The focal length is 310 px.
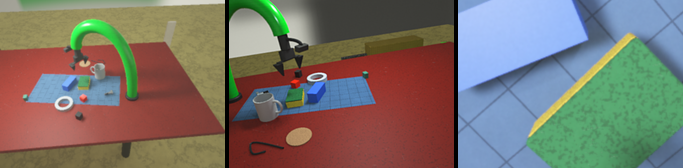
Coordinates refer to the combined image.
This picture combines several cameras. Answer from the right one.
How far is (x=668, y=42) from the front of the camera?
9.66 inches

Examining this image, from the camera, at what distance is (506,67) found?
8.22 inches

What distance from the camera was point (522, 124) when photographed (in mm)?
272

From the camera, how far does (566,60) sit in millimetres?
254

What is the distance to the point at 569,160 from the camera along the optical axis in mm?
237

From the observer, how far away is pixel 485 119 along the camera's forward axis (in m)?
0.27

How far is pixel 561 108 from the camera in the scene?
0.745 ft
